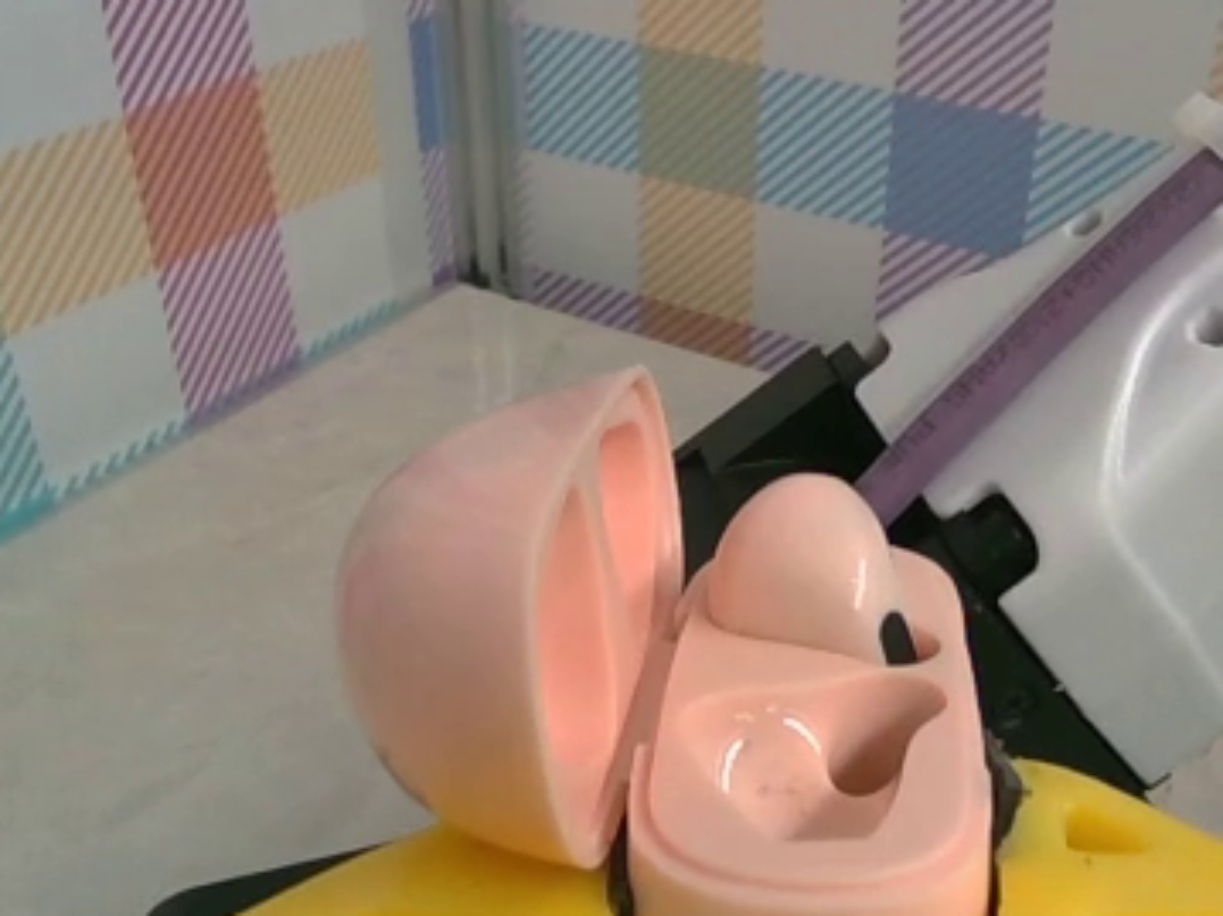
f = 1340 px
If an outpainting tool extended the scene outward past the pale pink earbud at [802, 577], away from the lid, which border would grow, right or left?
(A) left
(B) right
B
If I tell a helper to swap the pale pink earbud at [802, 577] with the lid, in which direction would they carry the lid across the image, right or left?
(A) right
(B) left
A
